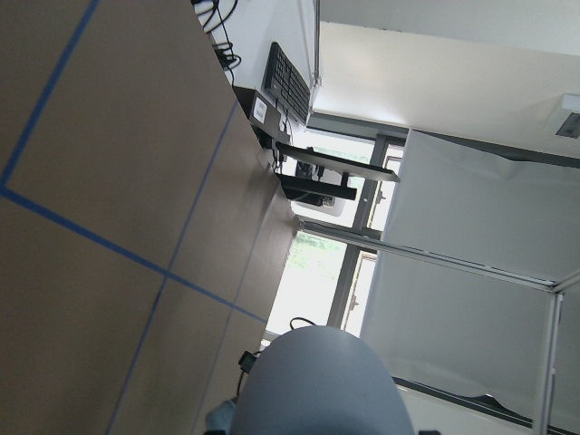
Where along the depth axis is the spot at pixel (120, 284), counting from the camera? Roughly 69.0 centimetres from the viewpoint.
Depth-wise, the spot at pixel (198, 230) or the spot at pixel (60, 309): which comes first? The spot at pixel (60, 309), by the look of it.
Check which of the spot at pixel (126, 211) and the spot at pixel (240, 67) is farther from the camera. The spot at pixel (240, 67) is further.
